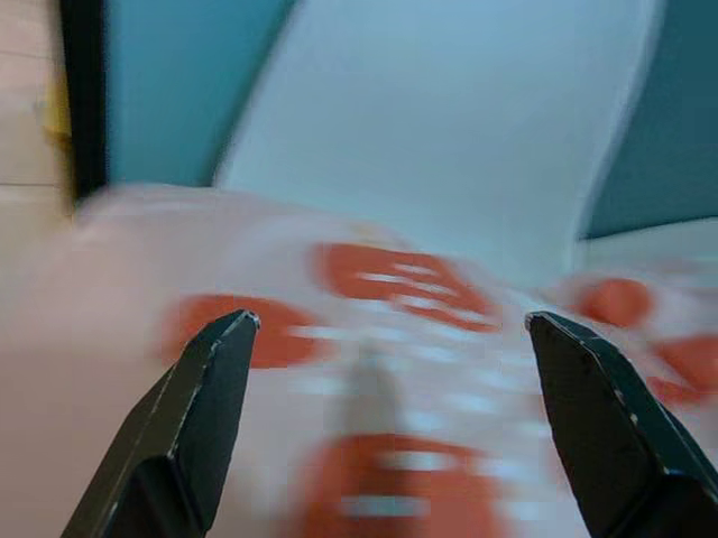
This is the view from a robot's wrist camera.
Q1. For this image, determine the depth of the spot at pixel x=628, y=83.
(a) 19.7 cm
(b) 43.0 cm
A1. (b) 43.0 cm

Q2. How far is the spot at pixel x=128, y=155 from where the picture was taken?
(a) 21.7 cm
(b) 40.5 cm
(c) 6.2 cm
(d) 11.6 cm
A2. (b) 40.5 cm

Q3. Hey, which is nearer the camera, the spot at pixel x=541, y=25 or the spot at pixel x=119, y=521?
(a) the spot at pixel x=119, y=521
(b) the spot at pixel x=541, y=25
A3. (a) the spot at pixel x=119, y=521

Q4. Could you figure out which of the spot at pixel x=570, y=365 and the spot at pixel x=104, y=148 is farther away?
(a) the spot at pixel x=570, y=365
(b) the spot at pixel x=104, y=148
A4. (b) the spot at pixel x=104, y=148

Q5. Does the spot at pixel x=185, y=397 fall at a range of less than 13 cm from the camera?
(a) Yes
(b) No
A5. (a) Yes

